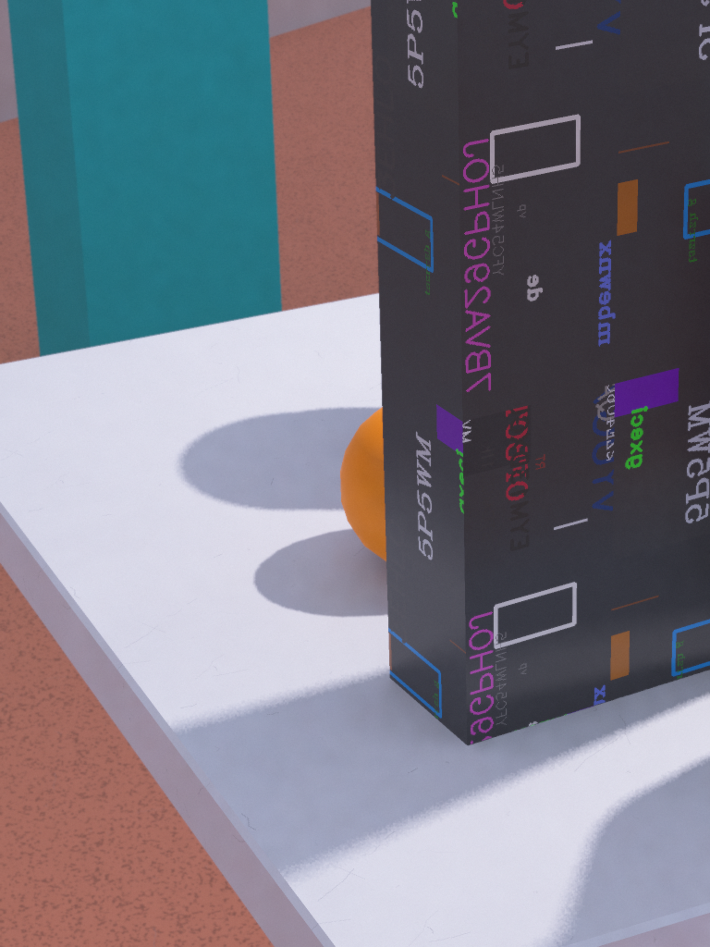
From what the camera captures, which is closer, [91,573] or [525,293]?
[525,293]

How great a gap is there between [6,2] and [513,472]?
406.8 cm

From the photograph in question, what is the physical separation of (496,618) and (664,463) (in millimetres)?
74

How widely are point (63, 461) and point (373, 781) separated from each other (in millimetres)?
284

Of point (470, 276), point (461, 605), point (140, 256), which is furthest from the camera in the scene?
point (140, 256)

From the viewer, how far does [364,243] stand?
4.033 m

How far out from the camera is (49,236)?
3.247 m

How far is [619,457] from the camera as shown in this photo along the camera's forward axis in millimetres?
781

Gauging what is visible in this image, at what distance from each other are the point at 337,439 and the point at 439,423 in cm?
26.3

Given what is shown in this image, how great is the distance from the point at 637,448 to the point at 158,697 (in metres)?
0.184

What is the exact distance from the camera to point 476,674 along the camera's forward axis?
78.5 cm

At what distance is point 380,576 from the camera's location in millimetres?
906

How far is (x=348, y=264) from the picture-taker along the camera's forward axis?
3.942 m

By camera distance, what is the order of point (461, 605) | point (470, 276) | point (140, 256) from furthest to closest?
point (140, 256) → point (461, 605) → point (470, 276)

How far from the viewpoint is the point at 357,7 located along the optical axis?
544.1cm

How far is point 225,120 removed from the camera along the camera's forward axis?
3129mm

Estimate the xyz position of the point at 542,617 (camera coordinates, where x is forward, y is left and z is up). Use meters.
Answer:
(0.789, -0.060, -0.046)

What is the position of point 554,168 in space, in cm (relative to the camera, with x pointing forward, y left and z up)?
(72.8, -5.9, 9.1)

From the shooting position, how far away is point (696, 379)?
30.88 inches

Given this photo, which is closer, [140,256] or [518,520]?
[518,520]

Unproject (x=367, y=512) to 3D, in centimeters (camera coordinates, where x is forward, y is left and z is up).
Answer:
(88.3, -0.4, -1.4)

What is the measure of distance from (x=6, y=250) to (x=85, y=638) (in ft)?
10.626
